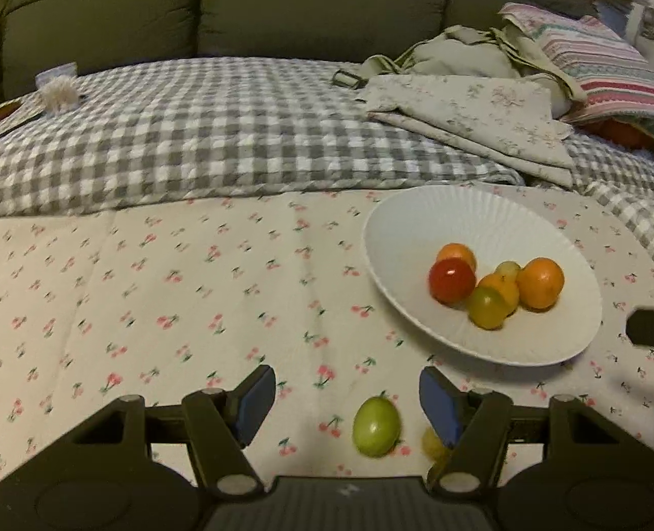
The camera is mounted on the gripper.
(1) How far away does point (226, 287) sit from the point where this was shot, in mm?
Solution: 299 mm.
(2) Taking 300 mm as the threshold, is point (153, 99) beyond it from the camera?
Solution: Yes.
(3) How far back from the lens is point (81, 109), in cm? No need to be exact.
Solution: 45 cm.
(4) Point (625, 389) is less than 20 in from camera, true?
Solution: Yes.
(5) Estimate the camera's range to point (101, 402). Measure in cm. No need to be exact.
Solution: 21 cm.
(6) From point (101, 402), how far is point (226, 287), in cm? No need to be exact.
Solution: 14 cm.
